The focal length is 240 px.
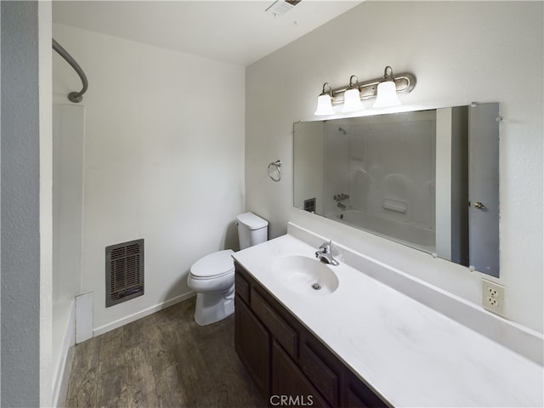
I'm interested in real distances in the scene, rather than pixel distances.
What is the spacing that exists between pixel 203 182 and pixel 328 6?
1.69m

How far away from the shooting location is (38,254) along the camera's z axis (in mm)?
505

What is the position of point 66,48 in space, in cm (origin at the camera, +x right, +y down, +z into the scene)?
(-143, -108, 167)

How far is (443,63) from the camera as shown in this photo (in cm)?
107

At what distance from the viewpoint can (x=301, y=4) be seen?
1421mm

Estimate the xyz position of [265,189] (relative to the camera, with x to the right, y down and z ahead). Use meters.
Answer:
(-0.06, -0.14, 2.30)

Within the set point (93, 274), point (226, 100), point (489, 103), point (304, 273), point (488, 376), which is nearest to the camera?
point (488, 376)

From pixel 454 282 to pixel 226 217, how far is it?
6.56 feet

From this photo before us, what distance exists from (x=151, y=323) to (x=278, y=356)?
1449mm

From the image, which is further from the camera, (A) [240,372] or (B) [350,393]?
(A) [240,372]

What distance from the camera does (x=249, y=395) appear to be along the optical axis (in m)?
1.49

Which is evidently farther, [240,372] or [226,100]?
[226,100]

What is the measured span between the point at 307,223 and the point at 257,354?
94 centimetres

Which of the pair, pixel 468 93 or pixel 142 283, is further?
pixel 142 283

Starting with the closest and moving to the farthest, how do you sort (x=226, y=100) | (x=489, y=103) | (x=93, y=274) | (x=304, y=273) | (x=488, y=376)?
(x=488, y=376)
(x=489, y=103)
(x=304, y=273)
(x=93, y=274)
(x=226, y=100)

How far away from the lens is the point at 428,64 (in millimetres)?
1114

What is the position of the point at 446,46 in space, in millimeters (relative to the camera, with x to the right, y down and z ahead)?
(768, -693, 1050)

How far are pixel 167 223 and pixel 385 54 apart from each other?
2083mm

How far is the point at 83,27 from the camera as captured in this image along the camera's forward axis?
1676 mm

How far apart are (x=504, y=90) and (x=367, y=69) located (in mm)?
654

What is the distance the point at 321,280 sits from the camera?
58.7 inches

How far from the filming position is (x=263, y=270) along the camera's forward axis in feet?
4.61

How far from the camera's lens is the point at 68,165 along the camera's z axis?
1.74m
